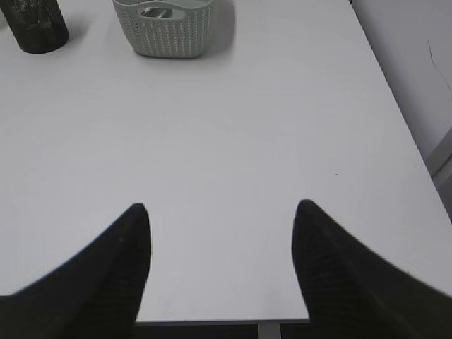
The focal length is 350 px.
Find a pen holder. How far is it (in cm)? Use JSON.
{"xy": [37, 24], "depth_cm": 50.6}
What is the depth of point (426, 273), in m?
0.33
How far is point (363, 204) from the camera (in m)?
0.38
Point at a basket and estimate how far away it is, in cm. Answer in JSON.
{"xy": [162, 28], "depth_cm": 47.8}
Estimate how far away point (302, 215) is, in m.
0.11
